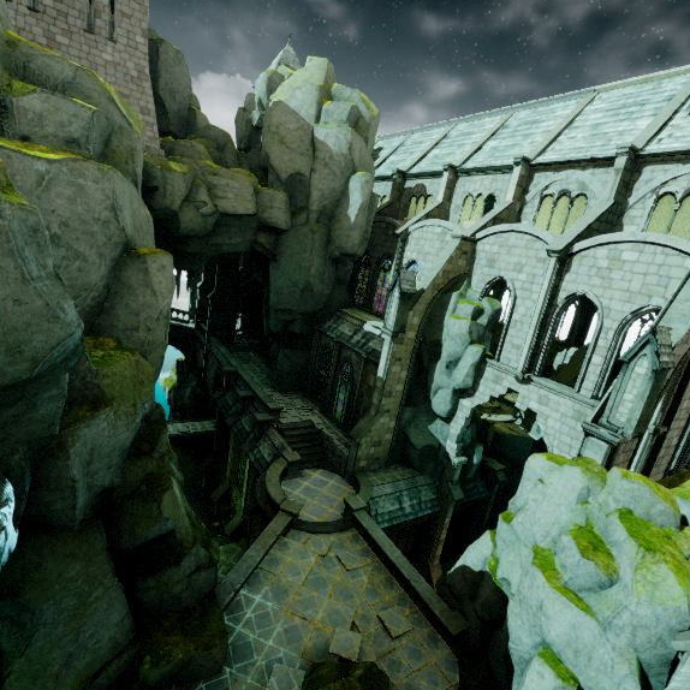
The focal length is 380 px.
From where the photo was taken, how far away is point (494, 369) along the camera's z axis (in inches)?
825

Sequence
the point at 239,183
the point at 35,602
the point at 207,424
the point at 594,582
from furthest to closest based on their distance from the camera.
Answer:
the point at 207,424, the point at 239,183, the point at 594,582, the point at 35,602

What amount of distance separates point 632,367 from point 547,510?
540 centimetres

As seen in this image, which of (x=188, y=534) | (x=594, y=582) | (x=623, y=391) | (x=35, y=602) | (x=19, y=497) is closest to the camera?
(x=19, y=497)

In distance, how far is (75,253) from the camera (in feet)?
41.1

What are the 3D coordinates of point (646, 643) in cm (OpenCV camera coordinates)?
(759, 752, 931)

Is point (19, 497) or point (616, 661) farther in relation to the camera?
point (616, 661)

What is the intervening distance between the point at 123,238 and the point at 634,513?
18.5 meters

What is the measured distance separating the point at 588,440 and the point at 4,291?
15.4 m

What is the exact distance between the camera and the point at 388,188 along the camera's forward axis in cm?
3477

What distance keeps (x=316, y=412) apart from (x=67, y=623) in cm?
1959

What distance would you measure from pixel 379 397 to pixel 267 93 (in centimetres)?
2903

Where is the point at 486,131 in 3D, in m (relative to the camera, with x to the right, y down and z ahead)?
(11.00, -16.53, 29.86)

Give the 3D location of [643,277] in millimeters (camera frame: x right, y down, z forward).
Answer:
(12231, -2768, 15428)

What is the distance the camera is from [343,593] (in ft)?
51.6

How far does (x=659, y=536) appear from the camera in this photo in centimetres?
1036

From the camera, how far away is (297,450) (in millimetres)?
24957

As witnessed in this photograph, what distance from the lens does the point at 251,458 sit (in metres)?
25.3

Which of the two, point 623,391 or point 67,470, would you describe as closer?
point 67,470

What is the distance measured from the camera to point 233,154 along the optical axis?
92.1 feet

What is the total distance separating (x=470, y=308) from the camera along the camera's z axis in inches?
854

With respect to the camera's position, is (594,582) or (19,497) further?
(594,582)

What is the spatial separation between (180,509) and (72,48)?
23.3 meters
